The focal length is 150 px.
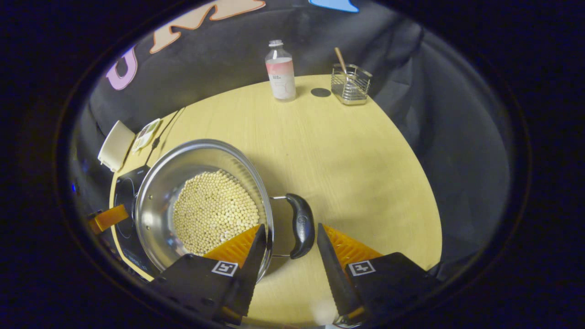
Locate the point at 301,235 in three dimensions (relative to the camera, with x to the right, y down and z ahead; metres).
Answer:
(0.008, 0.073, 0.129)

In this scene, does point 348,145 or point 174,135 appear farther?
point 174,135

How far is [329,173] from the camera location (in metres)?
0.239

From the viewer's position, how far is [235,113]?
342mm

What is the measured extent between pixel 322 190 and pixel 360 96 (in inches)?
11.02

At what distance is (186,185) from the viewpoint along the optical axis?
23.7 cm

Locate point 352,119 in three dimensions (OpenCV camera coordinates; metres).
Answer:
(0.135, -0.128, 0.301)

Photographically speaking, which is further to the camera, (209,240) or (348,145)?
(348,145)

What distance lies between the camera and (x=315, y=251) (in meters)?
0.180

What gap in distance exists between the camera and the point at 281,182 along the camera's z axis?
0.779ft

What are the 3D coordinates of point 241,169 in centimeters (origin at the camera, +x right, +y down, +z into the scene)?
(-7.4, 0.2, 20.0)

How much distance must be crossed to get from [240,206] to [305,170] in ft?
0.418

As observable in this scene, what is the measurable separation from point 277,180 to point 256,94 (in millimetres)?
320

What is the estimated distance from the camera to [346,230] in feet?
0.624

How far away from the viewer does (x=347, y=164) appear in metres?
0.245

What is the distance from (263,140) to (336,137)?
0.476 feet

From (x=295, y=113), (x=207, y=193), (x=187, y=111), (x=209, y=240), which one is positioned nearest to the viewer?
(x=209, y=240)

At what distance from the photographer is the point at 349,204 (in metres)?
0.210

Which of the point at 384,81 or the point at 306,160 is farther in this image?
the point at 384,81

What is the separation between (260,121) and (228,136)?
0.082m

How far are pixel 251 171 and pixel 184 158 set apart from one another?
15.3 cm

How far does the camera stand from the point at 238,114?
0.338m

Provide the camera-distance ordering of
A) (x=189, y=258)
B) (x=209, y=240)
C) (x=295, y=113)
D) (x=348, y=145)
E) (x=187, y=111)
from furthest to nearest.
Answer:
(x=187, y=111) > (x=295, y=113) > (x=348, y=145) > (x=209, y=240) > (x=189, y=258)
